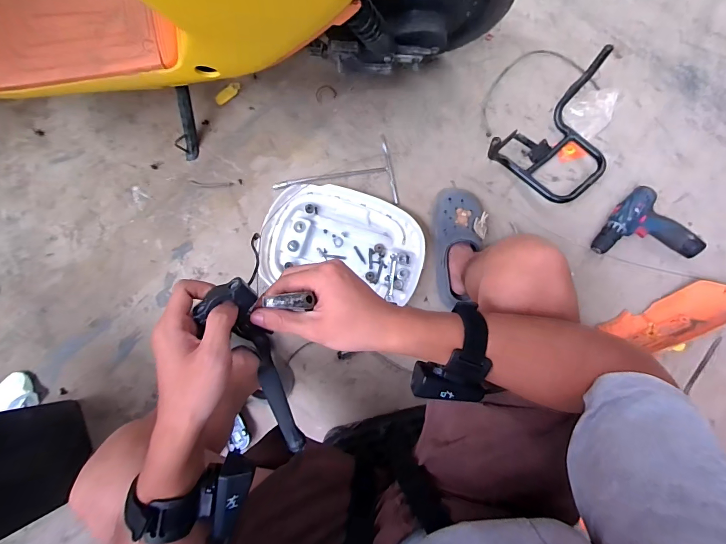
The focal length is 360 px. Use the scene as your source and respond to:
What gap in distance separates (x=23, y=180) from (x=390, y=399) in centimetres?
93.6

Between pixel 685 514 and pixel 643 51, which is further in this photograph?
pixel 643 51

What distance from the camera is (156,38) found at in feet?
2.099

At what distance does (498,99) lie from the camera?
88.9 cm

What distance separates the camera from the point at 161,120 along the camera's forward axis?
2.722 ft

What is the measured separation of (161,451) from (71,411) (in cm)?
61.2

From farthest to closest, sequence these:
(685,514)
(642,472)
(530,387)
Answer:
1. (530,387)
2. (642,472)
3. (685,514)

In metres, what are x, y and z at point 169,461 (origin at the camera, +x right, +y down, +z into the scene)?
(-0.157, 0.154, 0.296)

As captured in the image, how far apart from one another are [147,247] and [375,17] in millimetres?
659

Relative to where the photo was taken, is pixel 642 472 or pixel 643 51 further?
pixel 643 51

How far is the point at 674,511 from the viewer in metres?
0.205

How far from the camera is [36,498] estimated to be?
59.2 cm

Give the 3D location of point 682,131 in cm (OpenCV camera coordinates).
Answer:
(76.4, -33.7, 87.2)

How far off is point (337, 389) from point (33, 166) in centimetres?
82.7

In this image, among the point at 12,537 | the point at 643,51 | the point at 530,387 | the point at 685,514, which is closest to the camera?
the point at 685,514

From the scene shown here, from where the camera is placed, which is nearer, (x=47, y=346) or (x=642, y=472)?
(x=642, y=472)

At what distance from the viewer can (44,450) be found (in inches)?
24.77

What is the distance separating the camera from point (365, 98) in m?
0.885

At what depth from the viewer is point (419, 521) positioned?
1.330ft

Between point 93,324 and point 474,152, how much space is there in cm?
94.2

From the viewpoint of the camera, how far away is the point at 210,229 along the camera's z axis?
837 millimetres

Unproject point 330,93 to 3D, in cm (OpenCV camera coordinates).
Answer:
(-7.7, -43.2, 88.4)

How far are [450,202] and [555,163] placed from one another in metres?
0.295
